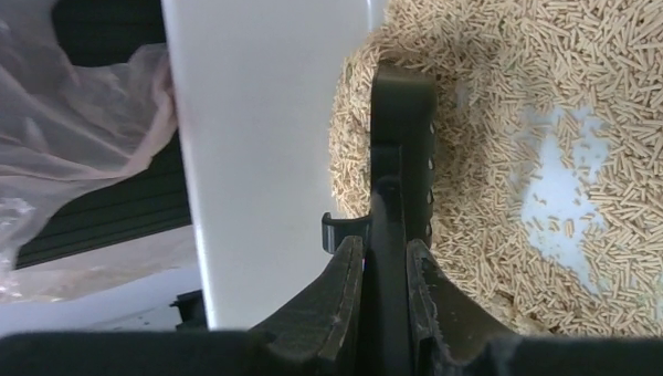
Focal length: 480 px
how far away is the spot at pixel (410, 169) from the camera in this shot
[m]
0.184 meters.

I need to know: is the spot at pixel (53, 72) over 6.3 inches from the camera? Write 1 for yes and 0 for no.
1

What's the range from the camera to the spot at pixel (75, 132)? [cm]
24.0 centimeters.

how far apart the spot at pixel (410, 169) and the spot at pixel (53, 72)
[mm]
173 millimeters.

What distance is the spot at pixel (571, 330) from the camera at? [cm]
19.7 centimeters.

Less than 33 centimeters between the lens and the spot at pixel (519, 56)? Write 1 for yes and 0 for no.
1

